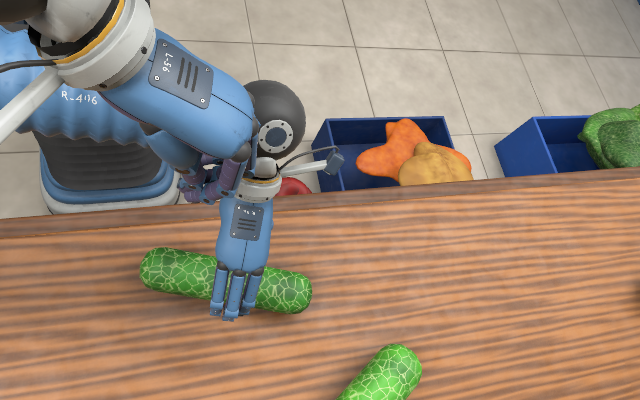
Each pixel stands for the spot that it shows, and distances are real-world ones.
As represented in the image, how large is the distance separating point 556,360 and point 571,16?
8.954ft

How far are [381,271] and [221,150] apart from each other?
23.49 inches

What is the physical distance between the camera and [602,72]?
270.1 centimetres

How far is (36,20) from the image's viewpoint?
21.9 centimetres

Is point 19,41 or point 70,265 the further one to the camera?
point 70,265

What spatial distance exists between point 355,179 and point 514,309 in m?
1.073

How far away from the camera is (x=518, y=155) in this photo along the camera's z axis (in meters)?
2.057

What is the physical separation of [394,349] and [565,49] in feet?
8.759

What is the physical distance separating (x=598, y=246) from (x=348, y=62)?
1461 mm

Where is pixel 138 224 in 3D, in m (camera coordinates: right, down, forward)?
(-0.309, 0.042, 0.745)

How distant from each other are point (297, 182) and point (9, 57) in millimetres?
1289

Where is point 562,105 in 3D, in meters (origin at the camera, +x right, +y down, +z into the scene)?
(1.374, -0.536, 2.478)

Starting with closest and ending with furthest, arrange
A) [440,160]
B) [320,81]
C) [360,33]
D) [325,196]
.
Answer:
[325,196], [440,160], [320,81], [360,33]

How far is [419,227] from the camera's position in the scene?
0.898 m

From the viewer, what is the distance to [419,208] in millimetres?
915

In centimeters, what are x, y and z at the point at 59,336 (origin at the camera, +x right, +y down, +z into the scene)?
(-38.6, 20.2, 64.8)

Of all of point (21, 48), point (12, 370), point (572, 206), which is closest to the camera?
point (21, 48)

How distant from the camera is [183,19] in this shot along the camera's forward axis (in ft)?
6.426

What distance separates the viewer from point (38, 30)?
0.229 meters

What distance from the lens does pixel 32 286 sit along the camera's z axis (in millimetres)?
662

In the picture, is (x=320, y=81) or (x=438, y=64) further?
(x=438, y=64)

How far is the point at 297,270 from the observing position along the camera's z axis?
790 mm

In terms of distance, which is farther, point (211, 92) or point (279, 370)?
point (279, 370)
